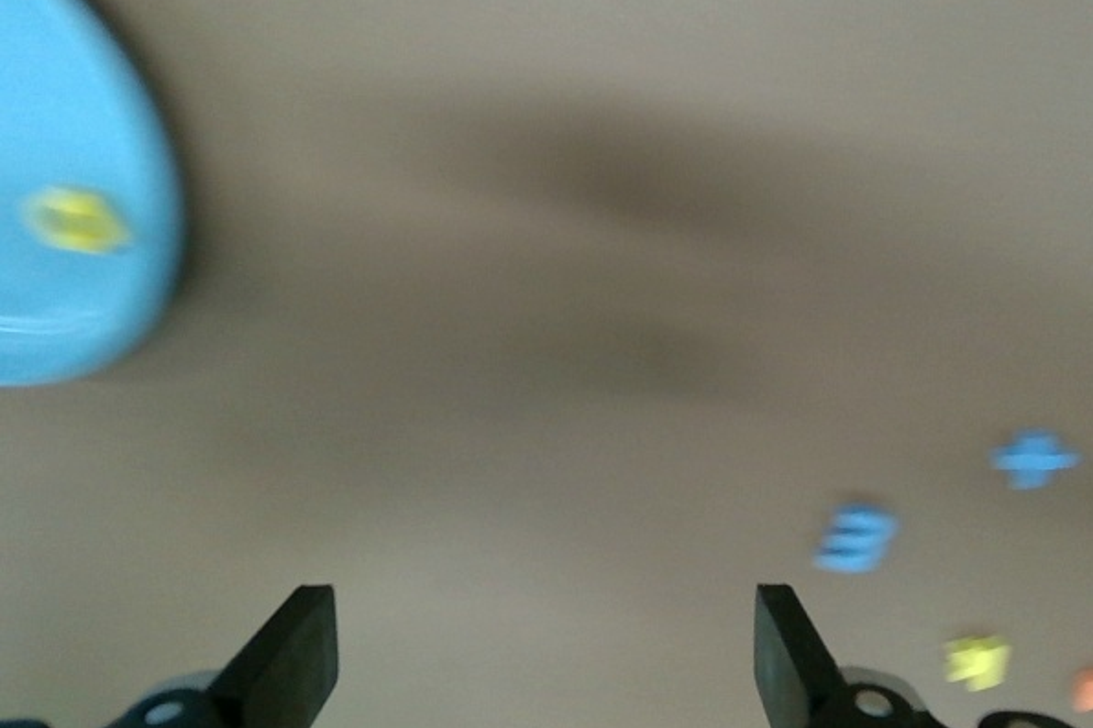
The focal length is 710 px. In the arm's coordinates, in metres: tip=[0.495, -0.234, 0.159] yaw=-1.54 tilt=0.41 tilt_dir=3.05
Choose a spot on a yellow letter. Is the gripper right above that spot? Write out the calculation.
Yellow letter: at (72, 222)
Where the gripper would land: (585, 299)
Offset right in the image: about -0.208 m
Offset up in the image: about 0.040 m
Image right, in the arm's axes = (cos(yaw), sin(yaw)) = (cos(-1.54), sin(-1.54)) = (0.031, -1.000)
Image up, in the arm's axes = (-sin(yaw), cos(yaw)) = (1.000, 0.031)
Move = offset right * image right + offset up * image up = -0.208 * (0.031, -1.000) + 0.040 * (1.000, 0.031) = (0.034, 0.209) m
Target = tip + move = (0.495, -0.234) + (0.034, 0.209) = (0.529, -0.025) m
Length of the move = sqrt(0.034^2 + 0.209^2) = 0.212 m
Lined up (within 0.02 m)? 0.212 >= 0.02, so no
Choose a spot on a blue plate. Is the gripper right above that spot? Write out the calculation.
Blue plate: at (72, 158)
Where the gripper would land: (585, 299)
Offset right in the image: about -0.202 m
Offset up in the image: about 0.065 m
Image right, in the arm's axes = (cos(yaw), sin(yaw)) = (cos(-1.54), sin(-1.54)) = (0.031, -1.000)
Image up, in the arm's axes = (-sin(yaw), cos(yaw)) = (1.000, 0.031)
Move = offset right * image right + offset up * image up = -0.202 * (0.031, -1.000) + 0.065 * (1.000, 0.031) = (0.059, 0.204) m
Target = tip + move = (0.495, -0.234) + (0.059, 0.204) = (0.554, -0.030) m
Length of the move = sqrt(0.059^2 + 0.204^2) = 0.212 m
Lined up (within 0.02 m)? 0.212 >= 0.02, so no
